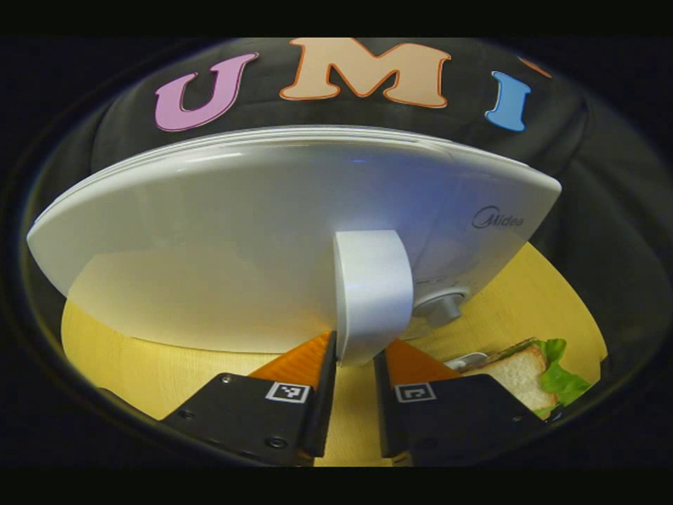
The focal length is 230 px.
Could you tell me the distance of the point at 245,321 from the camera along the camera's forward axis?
0.134m

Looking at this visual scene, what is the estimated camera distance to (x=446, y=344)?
238mm

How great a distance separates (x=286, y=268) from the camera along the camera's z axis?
0.315 ft

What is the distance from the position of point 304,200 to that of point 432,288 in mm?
93

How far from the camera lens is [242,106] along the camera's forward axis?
1.168 ft

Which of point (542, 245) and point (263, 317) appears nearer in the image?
point (263, 317)

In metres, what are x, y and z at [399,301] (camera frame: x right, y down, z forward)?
(0.020, 0.018, 0.069)

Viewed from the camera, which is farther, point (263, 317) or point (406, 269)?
point (263, 317)

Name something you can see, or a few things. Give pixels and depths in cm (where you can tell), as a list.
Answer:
- upright door handle (371, 295): 6.8 cm
- white microwave (221, 231): 7.8 cm
- round knob (441, 306)

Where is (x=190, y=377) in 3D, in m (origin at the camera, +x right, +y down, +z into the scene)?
(-0.168, 0.156, 0.171)

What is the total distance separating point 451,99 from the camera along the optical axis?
0.365 metres

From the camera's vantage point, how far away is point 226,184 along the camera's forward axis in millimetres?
63

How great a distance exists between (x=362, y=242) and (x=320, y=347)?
8.2 cm

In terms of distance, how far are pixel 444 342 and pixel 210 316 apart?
26.2 cm

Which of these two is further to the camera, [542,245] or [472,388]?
[542,245]

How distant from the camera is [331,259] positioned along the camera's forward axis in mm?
93

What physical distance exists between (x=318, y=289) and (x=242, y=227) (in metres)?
0.051

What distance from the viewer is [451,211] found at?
0.257 feet
